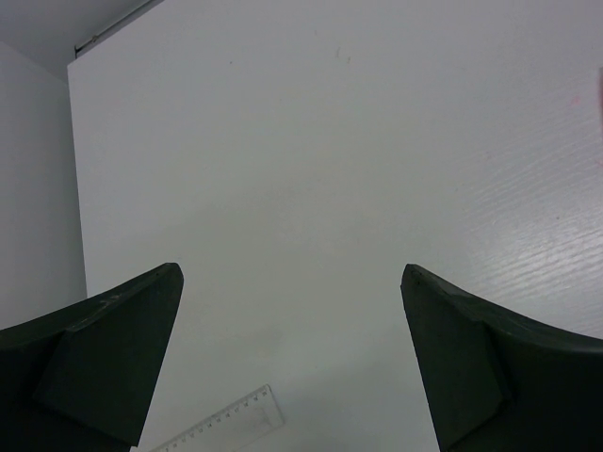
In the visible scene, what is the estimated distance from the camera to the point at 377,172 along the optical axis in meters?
0.319

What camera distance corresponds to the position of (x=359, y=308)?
0.973ft

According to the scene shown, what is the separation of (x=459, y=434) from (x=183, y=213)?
342mm

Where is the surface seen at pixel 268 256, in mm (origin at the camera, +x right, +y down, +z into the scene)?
(-33, 23, 337)

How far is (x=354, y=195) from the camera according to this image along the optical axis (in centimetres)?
32.1

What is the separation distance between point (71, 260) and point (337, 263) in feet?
1.331

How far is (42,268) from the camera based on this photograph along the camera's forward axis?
469mm

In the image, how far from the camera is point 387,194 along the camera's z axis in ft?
1.018

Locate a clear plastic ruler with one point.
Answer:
(226, 425)

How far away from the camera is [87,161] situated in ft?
1.503

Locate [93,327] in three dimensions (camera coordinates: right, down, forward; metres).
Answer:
(-0.051, 0.023, 0.089)

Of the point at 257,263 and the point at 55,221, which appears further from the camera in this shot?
the point at 55,221

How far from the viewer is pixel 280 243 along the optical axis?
1.102 feet

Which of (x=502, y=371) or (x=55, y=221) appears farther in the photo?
(x=55, y=221)

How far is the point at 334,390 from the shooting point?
0.946 ft

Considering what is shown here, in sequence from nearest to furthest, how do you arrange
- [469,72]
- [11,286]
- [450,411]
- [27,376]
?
1. [27,376]
2. [450,411]
3. [469,72]
4. [11,286]

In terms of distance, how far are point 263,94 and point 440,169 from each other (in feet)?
0.651

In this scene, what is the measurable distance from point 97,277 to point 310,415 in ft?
0.914
